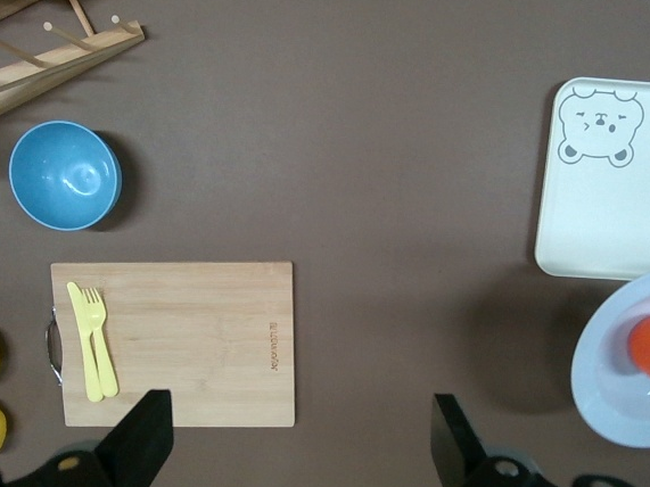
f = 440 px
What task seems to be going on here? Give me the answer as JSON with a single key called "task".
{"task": "a robot gripper handling or arranging kitchenware on a table"}
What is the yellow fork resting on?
The wooden cutting board
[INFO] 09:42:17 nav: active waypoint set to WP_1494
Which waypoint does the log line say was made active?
The active waypoint was set to WP_1494.
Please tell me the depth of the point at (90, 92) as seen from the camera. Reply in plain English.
The point at (90, 92) sits 588 mm from the camera.
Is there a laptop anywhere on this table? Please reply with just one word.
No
